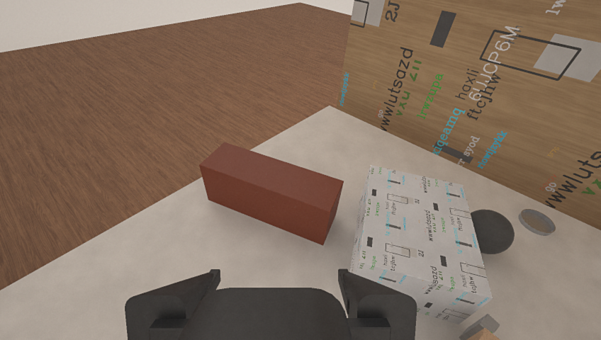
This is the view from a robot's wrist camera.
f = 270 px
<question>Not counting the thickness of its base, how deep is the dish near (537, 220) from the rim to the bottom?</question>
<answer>0.007m</answer>
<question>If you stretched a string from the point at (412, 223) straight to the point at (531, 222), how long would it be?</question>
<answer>0.284m</answer>
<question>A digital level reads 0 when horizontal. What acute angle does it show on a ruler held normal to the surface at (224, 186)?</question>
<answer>0°</answer>
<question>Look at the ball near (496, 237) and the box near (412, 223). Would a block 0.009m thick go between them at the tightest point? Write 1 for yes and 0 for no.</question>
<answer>1</answer>
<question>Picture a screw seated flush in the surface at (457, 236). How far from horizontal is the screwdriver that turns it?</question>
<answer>90°</answer>
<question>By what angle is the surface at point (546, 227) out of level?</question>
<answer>1°</answer>
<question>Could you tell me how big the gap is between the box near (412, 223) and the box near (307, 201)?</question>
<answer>0.036m</answer>
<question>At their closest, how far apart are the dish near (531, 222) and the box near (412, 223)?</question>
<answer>0.139m</answer>
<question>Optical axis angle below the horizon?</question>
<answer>42°</answer>
